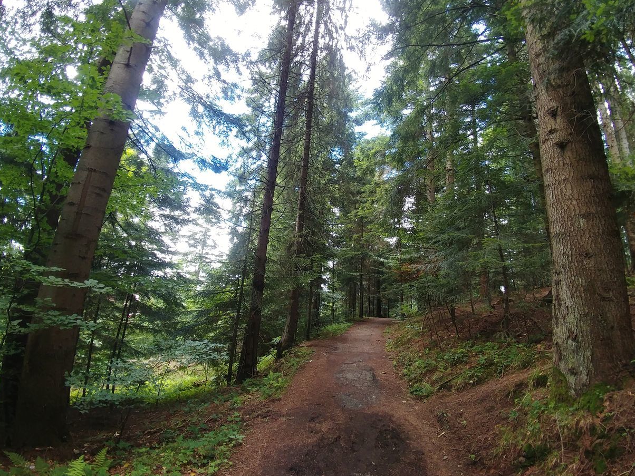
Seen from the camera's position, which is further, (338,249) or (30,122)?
(338,249)

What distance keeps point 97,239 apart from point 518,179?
8321 mm

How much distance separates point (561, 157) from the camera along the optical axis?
12.4 feet

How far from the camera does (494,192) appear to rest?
671cm

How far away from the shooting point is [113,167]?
4.18 metres

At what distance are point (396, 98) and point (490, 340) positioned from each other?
6.52m

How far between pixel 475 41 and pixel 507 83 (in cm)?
107

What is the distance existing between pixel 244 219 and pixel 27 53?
6.09 m

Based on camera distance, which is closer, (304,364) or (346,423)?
(346,423)

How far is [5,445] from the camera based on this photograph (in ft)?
12.2

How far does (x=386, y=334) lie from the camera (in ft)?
43.5

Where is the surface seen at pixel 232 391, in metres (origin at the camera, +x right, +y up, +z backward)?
(-1.94, -3.54, -6.95)

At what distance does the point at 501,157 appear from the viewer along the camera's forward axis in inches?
265

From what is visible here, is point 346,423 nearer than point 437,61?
Yes

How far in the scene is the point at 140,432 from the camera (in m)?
5.22

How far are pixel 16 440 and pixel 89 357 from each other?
6195 millimetres

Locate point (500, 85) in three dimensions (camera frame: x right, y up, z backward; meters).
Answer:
(3.68, 3.07, -5.84)

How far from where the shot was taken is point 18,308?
4.24 meters

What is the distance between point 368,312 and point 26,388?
25151 millimetres

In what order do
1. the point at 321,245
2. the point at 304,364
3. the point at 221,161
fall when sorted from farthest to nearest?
the point at 321,245, the point at 304,364, the point at 221,161

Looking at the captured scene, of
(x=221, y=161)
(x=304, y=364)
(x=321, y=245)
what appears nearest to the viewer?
(x=221, y=161)

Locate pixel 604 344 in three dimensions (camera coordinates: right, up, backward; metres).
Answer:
(3.20, -1.19, -3.24)

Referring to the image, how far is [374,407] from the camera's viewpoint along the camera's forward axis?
5.41 meters
